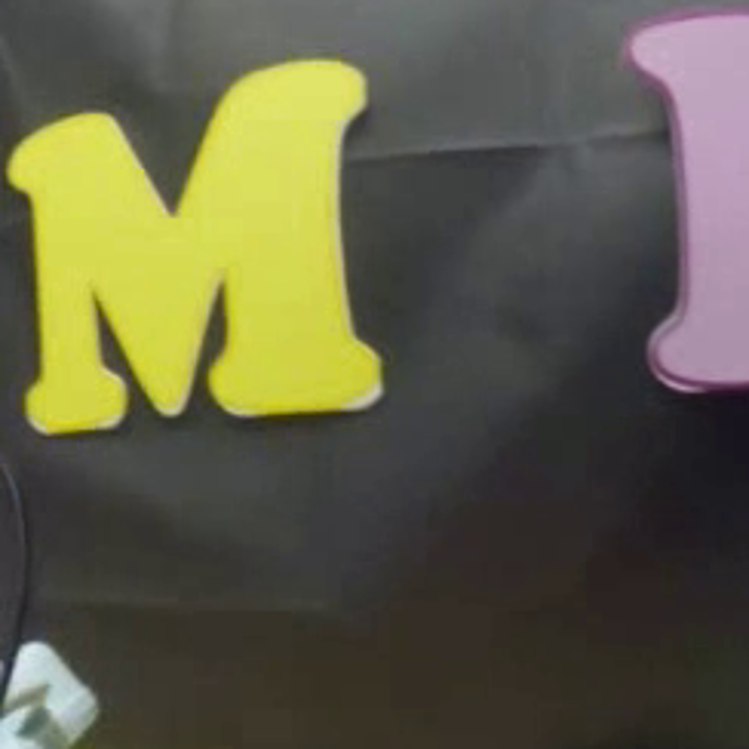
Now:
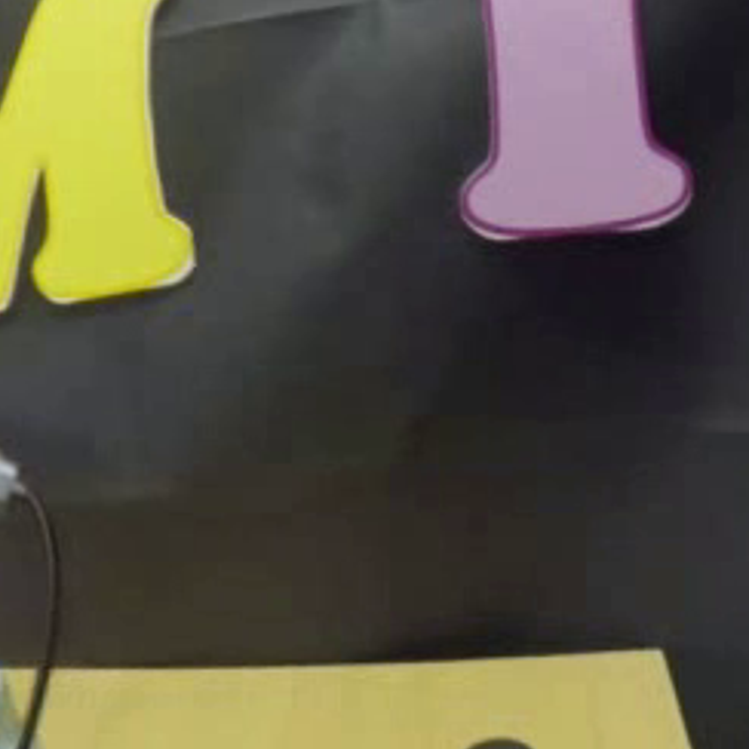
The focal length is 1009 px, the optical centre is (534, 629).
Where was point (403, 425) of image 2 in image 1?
[578, 558]
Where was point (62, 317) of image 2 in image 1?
[240, 429]
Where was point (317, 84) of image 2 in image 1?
[511, 225]
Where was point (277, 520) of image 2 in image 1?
[450, 642]
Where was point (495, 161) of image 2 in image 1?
[684, 315]
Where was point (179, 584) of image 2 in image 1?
[347, 698]
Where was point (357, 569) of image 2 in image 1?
[523, 692]
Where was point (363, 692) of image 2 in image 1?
out of view
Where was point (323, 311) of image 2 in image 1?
[509, 447]
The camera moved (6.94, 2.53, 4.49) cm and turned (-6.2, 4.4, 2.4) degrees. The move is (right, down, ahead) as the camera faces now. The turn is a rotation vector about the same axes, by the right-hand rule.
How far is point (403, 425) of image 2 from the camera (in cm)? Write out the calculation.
Match in image 1: (578, 558)
Lens distortion: too large to triangulate
Depth ≈ 74.7 cm
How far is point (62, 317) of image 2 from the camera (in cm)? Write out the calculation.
Match in image 1: (240, 429)
Lens distortion: too large to triangulate
Depth ≈ 69.7 cm
